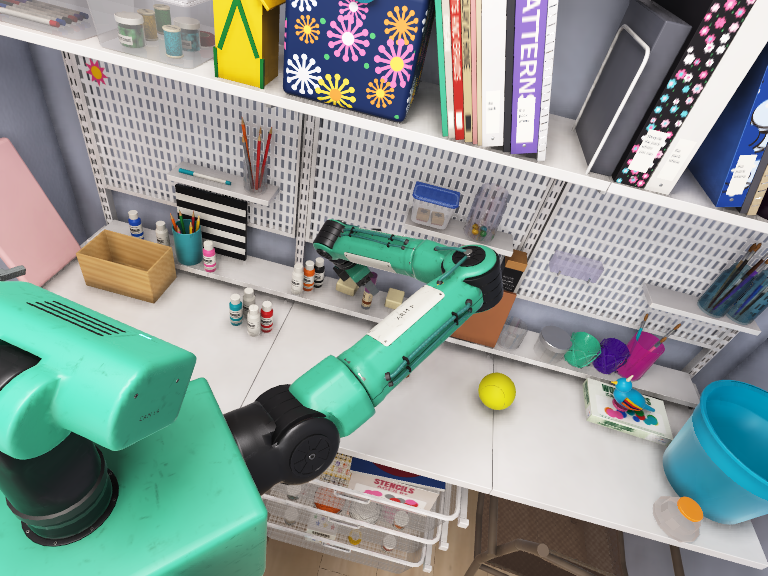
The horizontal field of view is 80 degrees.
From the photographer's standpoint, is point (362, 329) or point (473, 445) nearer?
point (473, 445)

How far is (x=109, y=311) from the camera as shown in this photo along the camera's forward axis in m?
1.23

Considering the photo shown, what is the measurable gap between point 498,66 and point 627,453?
101.6 centimetres

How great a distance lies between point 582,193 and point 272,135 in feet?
2.56

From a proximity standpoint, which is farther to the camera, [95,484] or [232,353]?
[232,353]

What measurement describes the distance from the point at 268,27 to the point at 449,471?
0.98m

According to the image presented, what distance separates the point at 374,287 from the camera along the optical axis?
3.868ft

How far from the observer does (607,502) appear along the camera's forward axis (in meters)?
1.08

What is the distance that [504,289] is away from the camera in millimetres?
1255

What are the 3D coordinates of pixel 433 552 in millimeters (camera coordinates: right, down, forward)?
(193, 1029, 1794)

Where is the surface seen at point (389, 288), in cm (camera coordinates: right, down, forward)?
(1.7, 0.2, 140.6)

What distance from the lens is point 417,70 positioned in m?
0.81

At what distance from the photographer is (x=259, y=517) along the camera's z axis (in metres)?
0.47

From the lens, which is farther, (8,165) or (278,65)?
(8,165)

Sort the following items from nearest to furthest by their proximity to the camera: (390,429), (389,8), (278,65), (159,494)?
1. (159,494)
2. (389,8)
3. (278,65)
4. (390,429)

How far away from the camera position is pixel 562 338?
1.32 m

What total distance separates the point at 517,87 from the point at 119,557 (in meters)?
0.79

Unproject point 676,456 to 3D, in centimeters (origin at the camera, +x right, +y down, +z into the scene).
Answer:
(71.6, 41.3, 112.9)

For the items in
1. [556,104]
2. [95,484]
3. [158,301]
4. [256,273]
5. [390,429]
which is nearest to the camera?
[95,484]

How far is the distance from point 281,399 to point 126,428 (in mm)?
316

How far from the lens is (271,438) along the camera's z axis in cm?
59.4

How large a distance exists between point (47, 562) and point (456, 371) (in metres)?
1.02

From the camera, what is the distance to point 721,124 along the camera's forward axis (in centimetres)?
78.5
